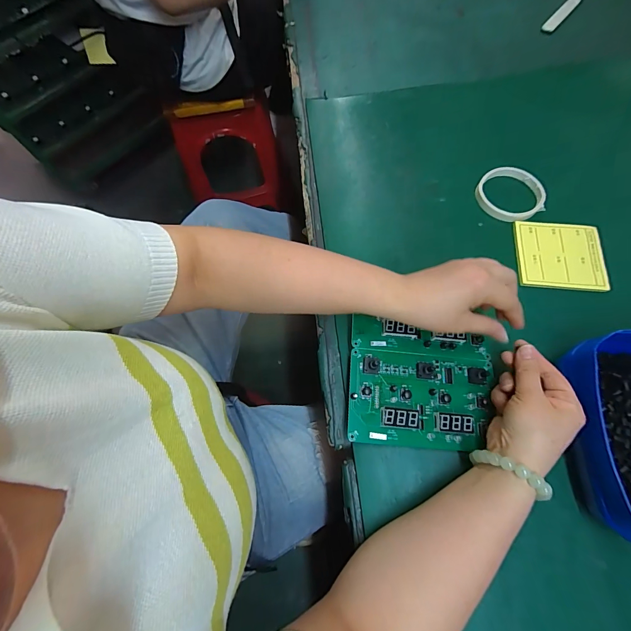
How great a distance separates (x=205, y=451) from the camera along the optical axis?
0.257 metres

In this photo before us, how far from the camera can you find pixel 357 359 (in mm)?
380

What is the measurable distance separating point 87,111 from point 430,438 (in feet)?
4.945

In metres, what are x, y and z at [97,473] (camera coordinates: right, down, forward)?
(-0.127, 0.092, 0.193)

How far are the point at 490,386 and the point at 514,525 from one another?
0.142 meters

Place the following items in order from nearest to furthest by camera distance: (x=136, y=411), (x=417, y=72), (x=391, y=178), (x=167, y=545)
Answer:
1. (x=167, y=545)
2. (x=136, y=411)
3. (x=391, y=178)
4. (x=417, y=72)

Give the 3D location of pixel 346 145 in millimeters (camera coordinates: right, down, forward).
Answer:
(49, -268, 524)

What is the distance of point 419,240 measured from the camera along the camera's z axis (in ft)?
1.546

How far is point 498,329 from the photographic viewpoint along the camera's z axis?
0.336 meters

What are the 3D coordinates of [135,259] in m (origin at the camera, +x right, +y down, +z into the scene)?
(-0.138, -0.043, 0.254)

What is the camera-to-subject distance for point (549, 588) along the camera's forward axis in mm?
323

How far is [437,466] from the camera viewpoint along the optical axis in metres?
0.360

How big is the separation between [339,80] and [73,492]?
0.659 meters

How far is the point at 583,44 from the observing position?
1.943ft

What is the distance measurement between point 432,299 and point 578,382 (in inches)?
7.93

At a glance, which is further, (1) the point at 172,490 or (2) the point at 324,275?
(2) the point at 324,275

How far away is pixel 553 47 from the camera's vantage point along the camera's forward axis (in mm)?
601

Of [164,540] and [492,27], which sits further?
[492,27]

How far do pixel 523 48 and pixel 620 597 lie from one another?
0.808 m

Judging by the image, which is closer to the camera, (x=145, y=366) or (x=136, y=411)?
(x=136, y=411)

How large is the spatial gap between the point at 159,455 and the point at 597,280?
1.756 ft

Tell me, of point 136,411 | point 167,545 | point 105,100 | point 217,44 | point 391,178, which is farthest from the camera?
point 105,100

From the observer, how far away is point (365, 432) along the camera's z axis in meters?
0.355
